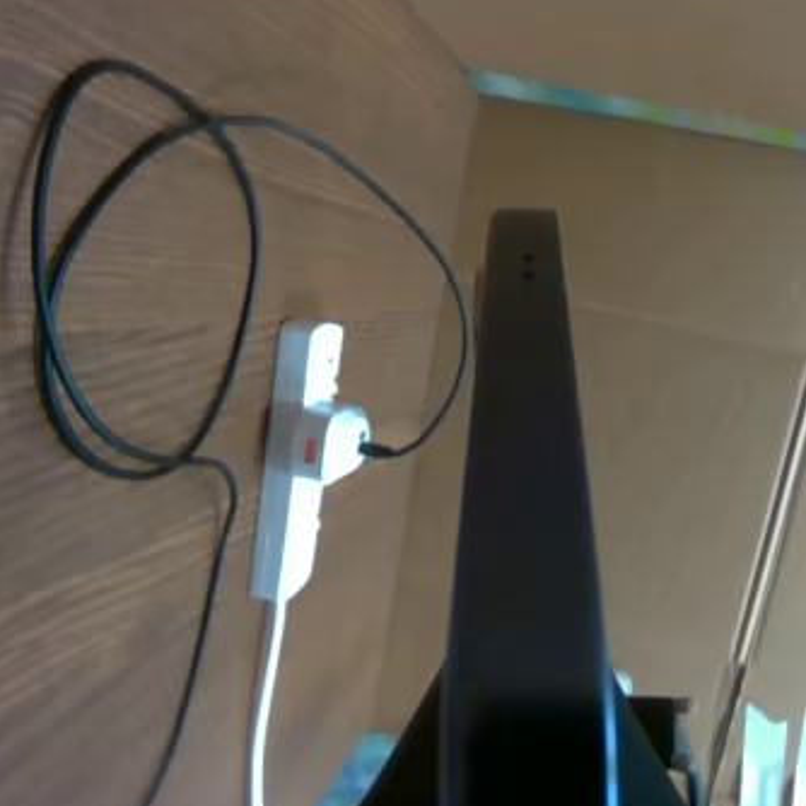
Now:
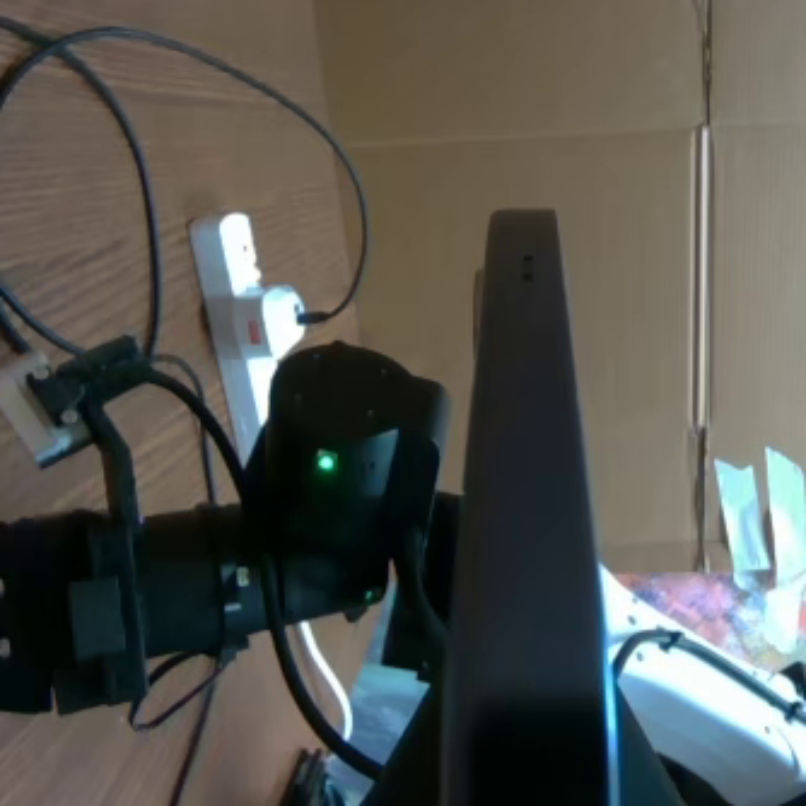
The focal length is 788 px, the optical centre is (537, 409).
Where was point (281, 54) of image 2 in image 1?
[426, 181]
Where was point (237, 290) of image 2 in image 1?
[308, 402]
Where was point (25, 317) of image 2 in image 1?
[68, 386]
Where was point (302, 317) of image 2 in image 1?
[365, 447]
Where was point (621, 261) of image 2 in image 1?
[702, 467]
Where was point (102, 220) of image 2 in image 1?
[196, 302]
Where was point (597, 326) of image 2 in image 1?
[659, 526]
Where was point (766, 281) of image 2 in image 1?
out of view
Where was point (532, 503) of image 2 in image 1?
on the gripper
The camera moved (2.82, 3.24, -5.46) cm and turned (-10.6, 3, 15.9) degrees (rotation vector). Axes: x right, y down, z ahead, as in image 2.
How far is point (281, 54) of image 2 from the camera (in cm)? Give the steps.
Match in image 1: (426, 181)
Lens distortion: small
Without the rotation = (426, 181) rotated by (10.6, -3, -15.9) degrees = (290, 60)
Disparity in x = 290 − 281 = 9 px, too small to triangulate
Depth ≈ 76.2 cm
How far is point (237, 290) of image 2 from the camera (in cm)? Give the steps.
Match in image 1: (308, 402)
Lens distortion: small
Without the rotation = (308, 402) rotated by (10.6, -3, -15.9) degrees = (247, 326)
Disparity in y = 326 − 290 = 36 px
Pixels from centre = 326 − 409 = -83 px
Depth = (focal length × move down − pixels from centre × move ahead) ÷ disparity = (788 × 3.24 − (-83) × (-5.46)) ÷ 36 = (2553.12 − 453.18) ÷ 36 = 2099.94 ÷ 36 = 58.3 cm
